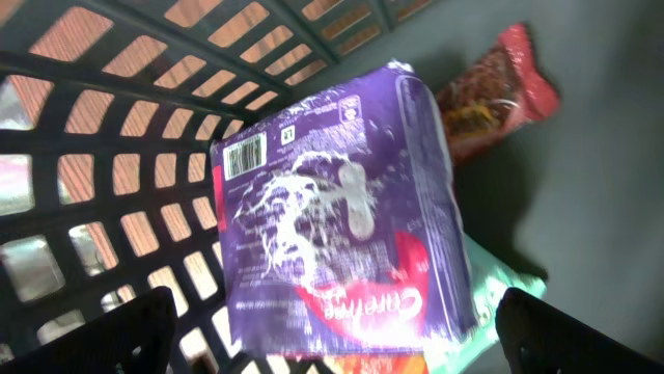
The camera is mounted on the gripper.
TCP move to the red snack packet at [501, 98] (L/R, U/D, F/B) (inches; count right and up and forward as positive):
4, 1, 5
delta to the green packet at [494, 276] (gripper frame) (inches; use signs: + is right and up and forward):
3, -2, 3
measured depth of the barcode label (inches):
7
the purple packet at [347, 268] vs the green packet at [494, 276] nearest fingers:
purple packet
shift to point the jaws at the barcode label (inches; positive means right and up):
-2, 0
